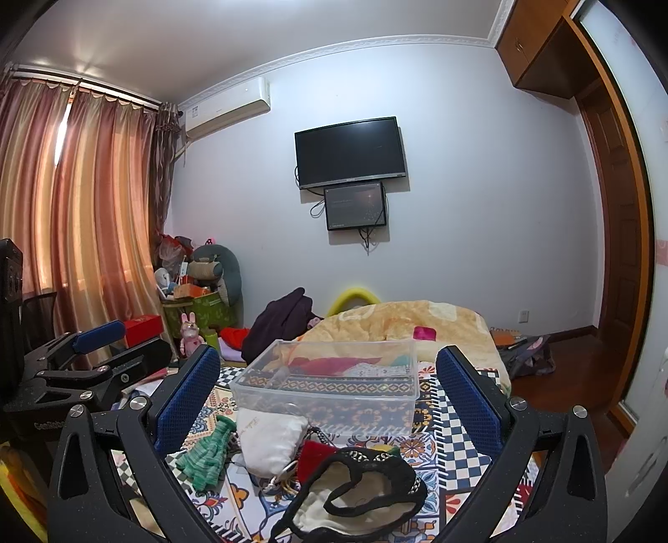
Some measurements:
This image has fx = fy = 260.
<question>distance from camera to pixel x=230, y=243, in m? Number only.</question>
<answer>1.986</answer>
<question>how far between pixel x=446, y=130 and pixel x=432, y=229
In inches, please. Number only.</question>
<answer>28.6</answer>
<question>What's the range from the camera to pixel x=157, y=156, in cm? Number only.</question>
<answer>176.5</answer>
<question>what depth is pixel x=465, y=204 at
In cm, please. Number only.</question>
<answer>150.6</answer>
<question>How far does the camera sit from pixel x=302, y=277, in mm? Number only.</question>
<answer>1881</answer>
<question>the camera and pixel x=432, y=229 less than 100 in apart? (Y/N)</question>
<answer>Y</answer>
